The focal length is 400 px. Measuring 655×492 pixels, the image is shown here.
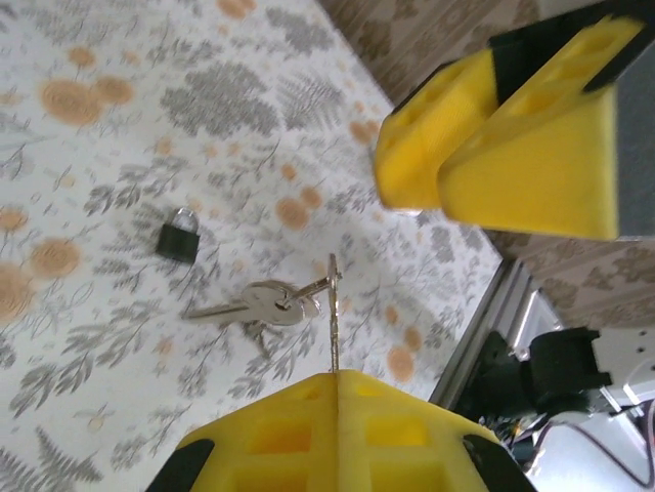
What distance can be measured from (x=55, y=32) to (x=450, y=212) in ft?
1.369

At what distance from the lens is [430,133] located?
0.126 meters

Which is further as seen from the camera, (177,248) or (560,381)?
(560,381)

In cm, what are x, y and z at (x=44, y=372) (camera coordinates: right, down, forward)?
(-18.0, 7.9, 24.8)

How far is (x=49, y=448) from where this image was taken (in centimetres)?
23.4

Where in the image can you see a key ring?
(267, 303)

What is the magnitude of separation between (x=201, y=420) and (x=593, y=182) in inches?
11.49

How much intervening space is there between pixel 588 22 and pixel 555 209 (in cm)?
7.4

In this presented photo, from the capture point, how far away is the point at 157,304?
307 millimetres

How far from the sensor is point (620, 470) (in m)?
0.619

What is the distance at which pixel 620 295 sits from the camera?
664mm

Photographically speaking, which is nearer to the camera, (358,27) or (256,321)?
(256,321)

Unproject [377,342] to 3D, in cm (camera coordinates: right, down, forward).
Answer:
(5.0, 10.3, 43.0)

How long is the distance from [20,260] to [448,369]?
435mm

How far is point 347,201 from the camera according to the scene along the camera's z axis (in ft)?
1.639

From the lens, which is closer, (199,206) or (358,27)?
(199,206)

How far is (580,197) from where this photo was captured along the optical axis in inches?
3.41

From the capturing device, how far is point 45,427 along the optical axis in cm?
23.7
